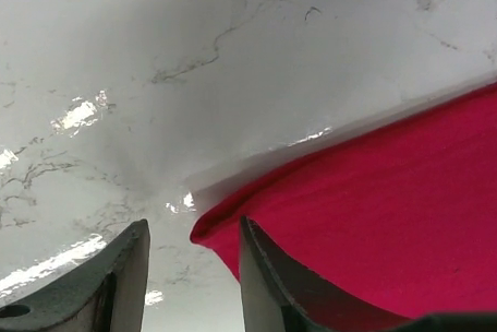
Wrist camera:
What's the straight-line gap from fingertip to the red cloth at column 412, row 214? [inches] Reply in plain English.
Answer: The red cloth lies roughly 3.5 inches from the fingertips.
